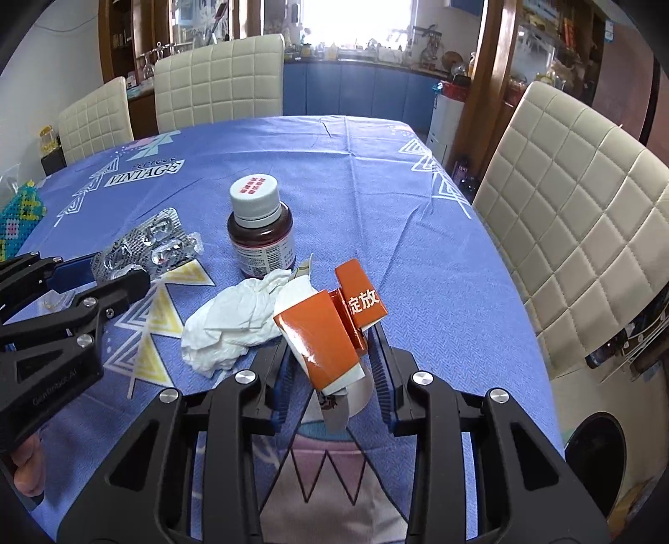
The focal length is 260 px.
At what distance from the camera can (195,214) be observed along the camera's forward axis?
234 mm

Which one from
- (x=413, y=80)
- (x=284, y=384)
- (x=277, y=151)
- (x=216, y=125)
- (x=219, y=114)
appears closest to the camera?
(x=284, y=384)

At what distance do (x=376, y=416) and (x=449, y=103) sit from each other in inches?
79.19

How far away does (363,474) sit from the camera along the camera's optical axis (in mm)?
102

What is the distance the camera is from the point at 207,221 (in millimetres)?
226

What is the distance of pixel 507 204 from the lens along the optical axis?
0.385 metres

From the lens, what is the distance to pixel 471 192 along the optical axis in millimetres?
1555

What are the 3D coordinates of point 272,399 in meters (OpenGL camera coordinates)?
(-0.019, -0.041, -0.071)

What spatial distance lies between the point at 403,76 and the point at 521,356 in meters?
3.090

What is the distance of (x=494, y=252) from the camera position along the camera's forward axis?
22.1 centimetres

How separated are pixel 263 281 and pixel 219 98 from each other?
2.139 feet

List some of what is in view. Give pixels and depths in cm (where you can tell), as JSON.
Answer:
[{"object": "crumpled white tissue", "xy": [236, 318], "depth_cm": 13.6}, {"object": "black trash bin", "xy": [598, 444]}, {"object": "brown pill bottle", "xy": [260, 228], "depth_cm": 15.0}]

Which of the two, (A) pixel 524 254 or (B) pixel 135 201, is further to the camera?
(A) pixel 524 254

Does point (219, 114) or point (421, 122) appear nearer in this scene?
point (219, 114)

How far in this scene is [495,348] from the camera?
15.3cm

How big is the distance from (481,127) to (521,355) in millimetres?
1803

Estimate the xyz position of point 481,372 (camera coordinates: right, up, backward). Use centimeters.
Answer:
(9.9, -6.9, -14.2)

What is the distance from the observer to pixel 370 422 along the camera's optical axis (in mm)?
123
